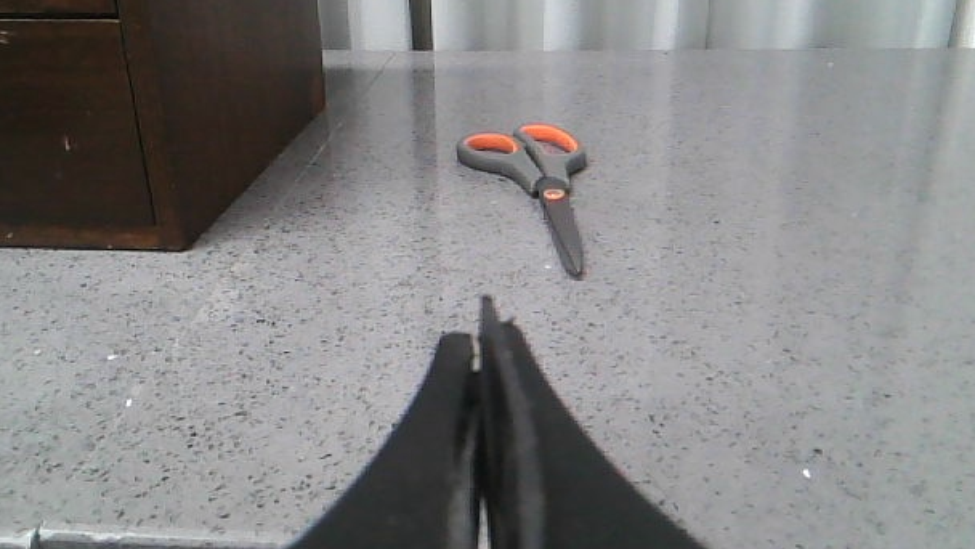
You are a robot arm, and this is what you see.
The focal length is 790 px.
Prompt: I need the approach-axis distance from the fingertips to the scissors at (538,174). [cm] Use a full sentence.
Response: Counting only the direction the gripper points, the scissors at (538,174) is ahead of the jaw tips by 32.8 cm.

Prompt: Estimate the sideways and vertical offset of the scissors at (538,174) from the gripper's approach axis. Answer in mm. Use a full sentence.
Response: To center the scissors at (538,174) on the tool axis, the gripper moves 34 mm to the right and 89 mm down.

